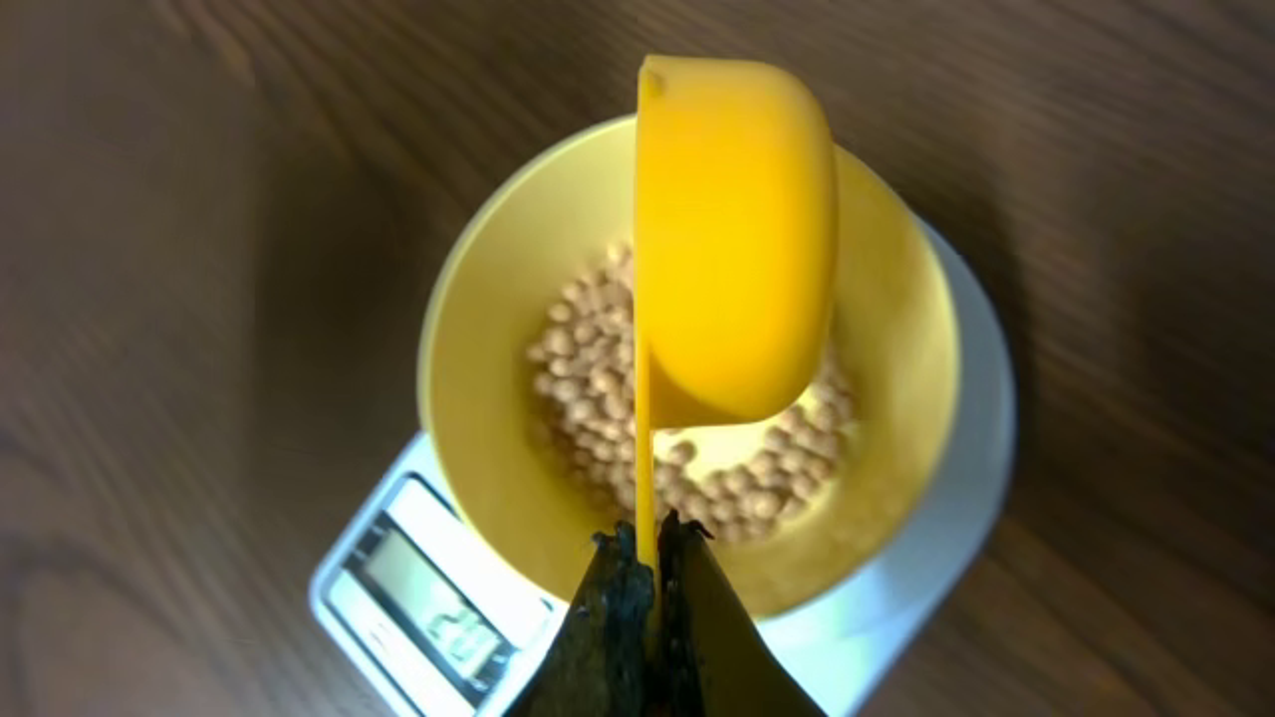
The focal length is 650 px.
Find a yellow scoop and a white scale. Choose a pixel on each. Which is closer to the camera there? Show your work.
Yellow scoop: at (738, 172), depth ≈ 9.5 cm
White scale: at (441, 624), depth ≈ 20.5 cm
Depths: 9.5 < 20.5
Answer: yellow scoop
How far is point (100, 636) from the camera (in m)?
0.249
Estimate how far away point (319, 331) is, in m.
0.264
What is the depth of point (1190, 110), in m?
0.216
